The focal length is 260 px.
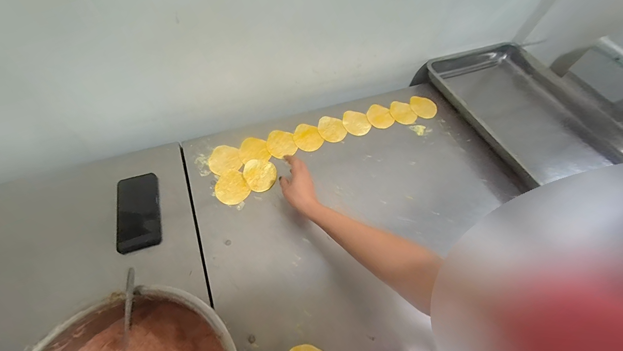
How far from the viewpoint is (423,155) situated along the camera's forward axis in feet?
2.227

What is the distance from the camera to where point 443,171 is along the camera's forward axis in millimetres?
654

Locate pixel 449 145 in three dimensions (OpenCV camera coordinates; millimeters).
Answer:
(363, -78, 693)

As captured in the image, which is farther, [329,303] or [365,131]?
[365,131]

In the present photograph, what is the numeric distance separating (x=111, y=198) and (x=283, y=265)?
1.274ft

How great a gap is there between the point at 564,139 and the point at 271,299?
86.9cm

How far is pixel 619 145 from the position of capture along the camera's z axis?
2.267 feet

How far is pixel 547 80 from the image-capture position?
79.0cm

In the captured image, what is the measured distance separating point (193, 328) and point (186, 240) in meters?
0.174

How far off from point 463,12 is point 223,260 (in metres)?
1.220

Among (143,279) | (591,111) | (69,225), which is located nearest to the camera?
(143,279)

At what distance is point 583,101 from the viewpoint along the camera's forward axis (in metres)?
0.786

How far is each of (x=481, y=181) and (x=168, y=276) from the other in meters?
0.722

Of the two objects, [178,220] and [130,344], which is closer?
[130,344]

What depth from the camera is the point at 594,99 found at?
31.79 inches

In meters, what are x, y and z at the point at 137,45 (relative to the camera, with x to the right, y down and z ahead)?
(-0.351, -0.261, 0.529)

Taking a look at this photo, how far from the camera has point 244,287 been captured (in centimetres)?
48.1

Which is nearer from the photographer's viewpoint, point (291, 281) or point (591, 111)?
point (291, 281)

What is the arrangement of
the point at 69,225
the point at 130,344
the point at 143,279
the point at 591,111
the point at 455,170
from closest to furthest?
the point at 130,344 → the point at 143,279 → the point at 69,225 → the point at 455,170 → the point at 591,111

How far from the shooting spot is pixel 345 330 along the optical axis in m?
0.464

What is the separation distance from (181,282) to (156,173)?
0.256 m

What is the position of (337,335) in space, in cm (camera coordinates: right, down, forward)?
(4.6, 27.8, 45.7)

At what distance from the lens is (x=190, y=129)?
2.123 ft
